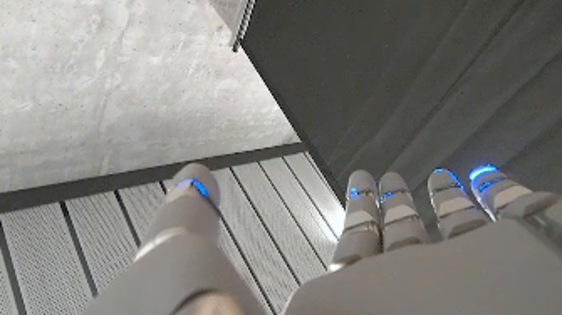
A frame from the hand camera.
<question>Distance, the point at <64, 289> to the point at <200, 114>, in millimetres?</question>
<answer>About 787 millimetres.</answer>
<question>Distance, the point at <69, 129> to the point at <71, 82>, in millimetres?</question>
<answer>About 197 millimetres.</answer>
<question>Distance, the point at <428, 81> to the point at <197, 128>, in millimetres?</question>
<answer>About 1166 millimetres.</answer>
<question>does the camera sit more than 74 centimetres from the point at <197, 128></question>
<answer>Yes.</answer>
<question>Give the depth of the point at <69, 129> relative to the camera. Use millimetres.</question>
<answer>About 1369 millimetres.</answer>
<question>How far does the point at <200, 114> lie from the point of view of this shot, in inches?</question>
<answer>About 66.3 inches.</answer>
